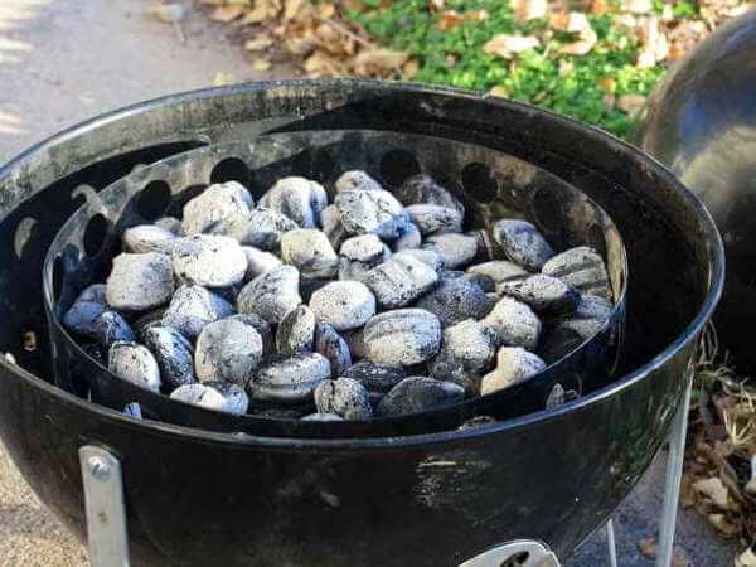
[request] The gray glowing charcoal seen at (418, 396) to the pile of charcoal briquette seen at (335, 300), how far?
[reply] 107 mm
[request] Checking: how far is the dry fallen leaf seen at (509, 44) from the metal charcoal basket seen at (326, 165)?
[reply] 763 mm
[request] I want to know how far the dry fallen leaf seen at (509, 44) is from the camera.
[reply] 1922 mm
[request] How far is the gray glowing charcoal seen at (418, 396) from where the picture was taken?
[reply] 968 mm
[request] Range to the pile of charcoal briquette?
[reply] 1044 mm
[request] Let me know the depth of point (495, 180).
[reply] 1166 mm
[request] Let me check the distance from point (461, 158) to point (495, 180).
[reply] 30 mm
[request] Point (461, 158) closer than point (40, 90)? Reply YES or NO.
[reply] YES
